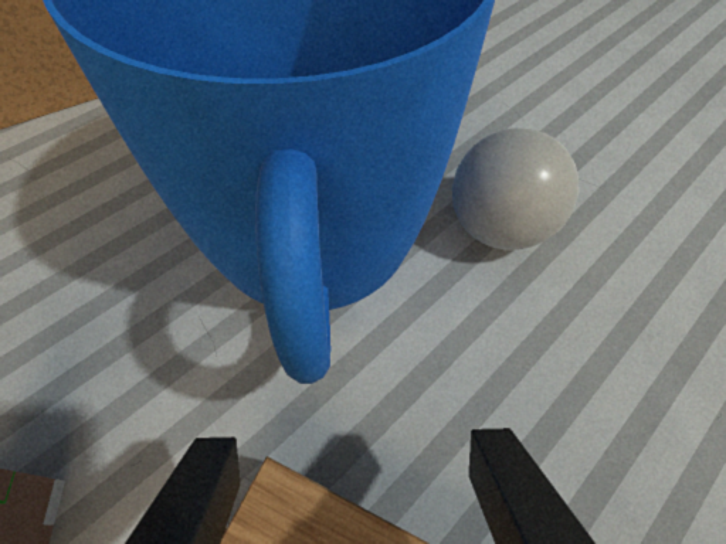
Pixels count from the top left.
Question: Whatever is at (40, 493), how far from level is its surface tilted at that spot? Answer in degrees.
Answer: 90 degrees.

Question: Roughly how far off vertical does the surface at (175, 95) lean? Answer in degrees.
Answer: 0 degrees.

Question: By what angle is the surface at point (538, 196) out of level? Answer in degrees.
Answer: 48 degrees.

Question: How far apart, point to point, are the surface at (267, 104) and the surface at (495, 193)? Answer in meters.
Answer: 0.083 meters.

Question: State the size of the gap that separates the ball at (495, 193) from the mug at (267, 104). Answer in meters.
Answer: 0.008 meters.

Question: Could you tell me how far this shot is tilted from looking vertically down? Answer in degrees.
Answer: 31 degrees.

